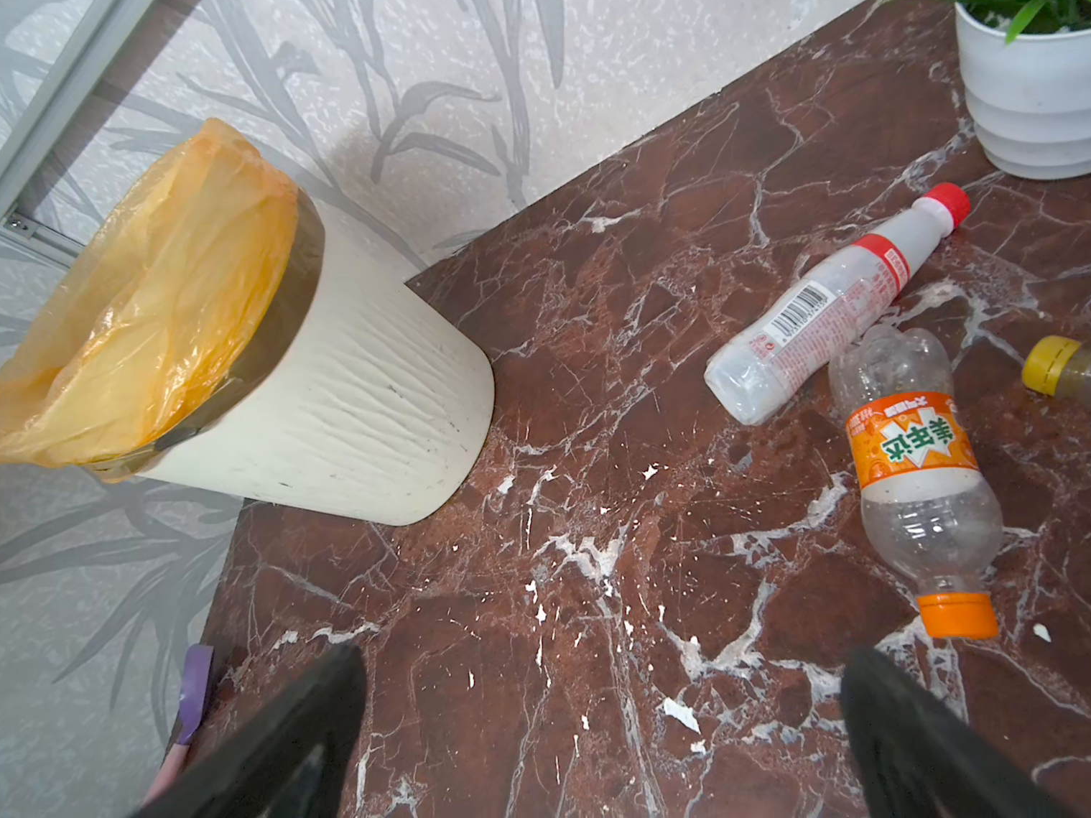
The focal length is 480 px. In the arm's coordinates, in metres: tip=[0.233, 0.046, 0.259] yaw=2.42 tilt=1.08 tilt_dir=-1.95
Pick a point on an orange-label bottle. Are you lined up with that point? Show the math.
Orange-label bottle: pixel (916, 459)
Going straight down, the gripper lands at: (830, 683)
Error right in the picture ≈ 0.072 m
Error up in the picture ≈ 0.094 m
Picture right, in the arm's axes = (cos(yaw), sin(yaw)) = (cos(2.42), sin(2.42)) = (-0.751, 0.661)
Picture up, in the arm's axes = (-sin(yaw), cos(yaw)) = (-0.661, -0.751)
Move = error right × picture right + error up × picture up = 0.072 × (-0.751, 0.661) + 0.094 × (-0.661, -0.751) = (-0.116, -0.023) m
New position = tip + move = (0.233, 0.046) + (-0.116, -0.023) = (0.117, 0.023) m
Distance to move = √((-0.116)² + (-0.023)²) = 0.118 m
Lined up (within 0.02 m)? 0.118 ≥ 0.02, so no
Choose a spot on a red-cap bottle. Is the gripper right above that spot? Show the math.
Red-cap bottle: pixel (819, 315)
Going straight down, the gripper lands at: (830, 683)
Error right in the picture ≈ 0.044 m, ignoring height (the point only appears left of the landing spot because of the viewpoint)
Error up in the picture ≈ 0.193 m
Picture right, in the arm's axes = (cos(yaw), sin(yaw)) = (cos(2.42), sin(2.42)) = (-0.751, 0.661)
Picture up, in the arm's axes = (-sin(yaw), cos(yaw)) = (-0.661, -0.751)
Move = error right × picture right + error up × picture up = 0.044 × (-0.751, 0.661) + 0.193 × (-0.661, -0.751) = (-0.161, -0.116) m
New position = tip + move = (0.233, 0.046) + (-0.161, -0.116) = (0.072, -0.070) m
Distance to move = √((-0.161)² + (-0.116)²) = 0.198 m
Lined up (within 0.02 m)? 0.198 ≥ 0.02, so no
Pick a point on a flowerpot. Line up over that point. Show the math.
Flowerpot: pixel (1082, 89)
Going straight down, the gripper lands at: (830, 683)
Error right in the picture ≈ 0.194 m
Error up in the picture ≈ 0.256 m
Picture right, in the arm's axes = (cos(yaw), sin(yaw)) = (cos(2.42), sin(2.42)) = (-0.751, 0.661)
Picture up, in the arm's axes = (-sin(yaw), cos(yaw)) = (-0.661, -0.751)
Move = error right × picture right + error up × picture up = 0.194 × (-0.751, 0.661) + 0.256 × (-0.661, -0.751) = (-0.315, -0.064) m
New position = tip + move = (0.233, 0.046) + (-0.315, -0.064) = (-0.082, -0.018) m
Distance to move = √((-0.315)² + (-0.064)²) = 0.321 m
Already lined up (within 0.02 m)? 0.321 ≥ 0.02, so no
